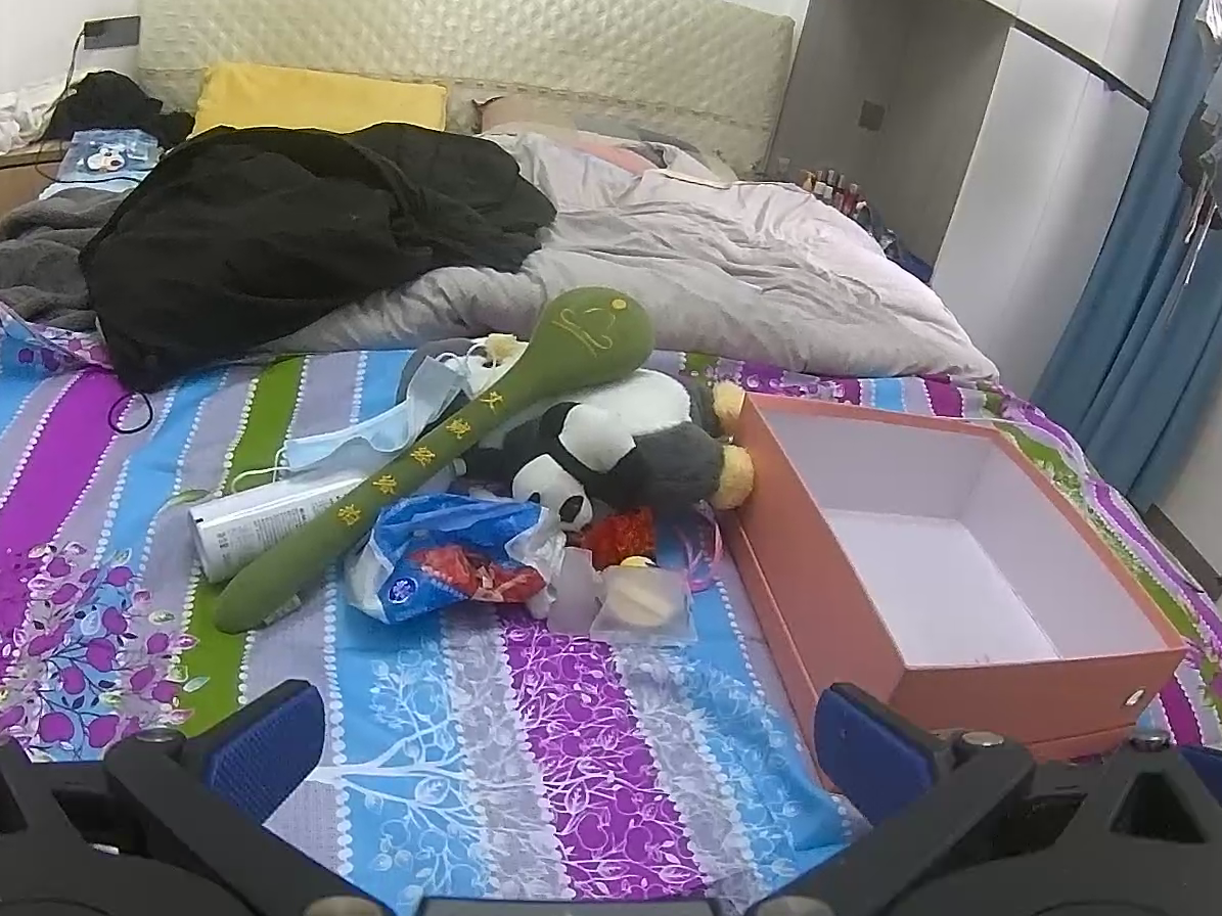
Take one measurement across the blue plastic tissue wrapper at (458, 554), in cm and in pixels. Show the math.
Real size ≈ 15.6 cm
Opposite edges: (352, 561), (564, 549)
Size in the image = √((564 - 352)² + (561 - 549)²) = 212 px
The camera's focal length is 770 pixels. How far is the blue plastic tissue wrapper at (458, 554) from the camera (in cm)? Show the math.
Distance from the camera = focal length · real size / size in the image = 770 · 15.6 / 212 = 56.7 cm
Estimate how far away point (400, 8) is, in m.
1.675
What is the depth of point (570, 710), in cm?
49.7
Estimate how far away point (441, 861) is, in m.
0.383
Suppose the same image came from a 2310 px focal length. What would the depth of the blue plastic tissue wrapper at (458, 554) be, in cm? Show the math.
Distance from the camera = focal length · real size / size in the image = 2310 · 15.6 / 212 = 170.0 cm
